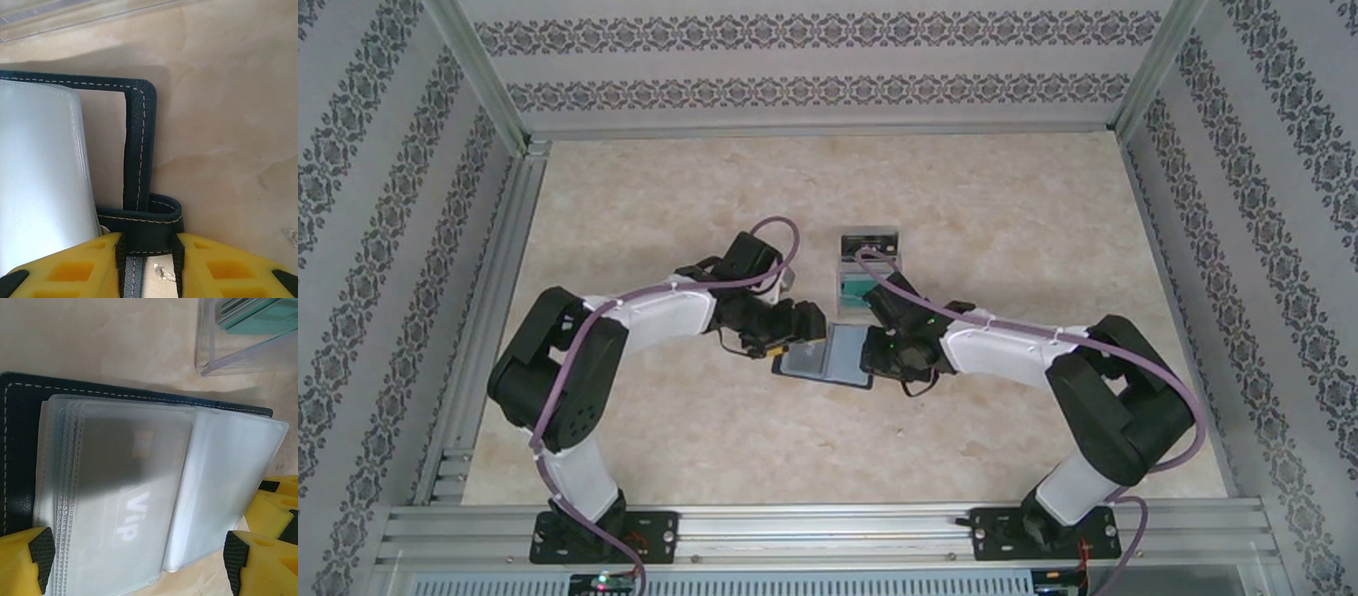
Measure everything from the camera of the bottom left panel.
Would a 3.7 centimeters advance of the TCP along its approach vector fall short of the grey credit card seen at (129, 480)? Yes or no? No.
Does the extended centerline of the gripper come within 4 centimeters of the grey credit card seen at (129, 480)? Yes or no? Yes.
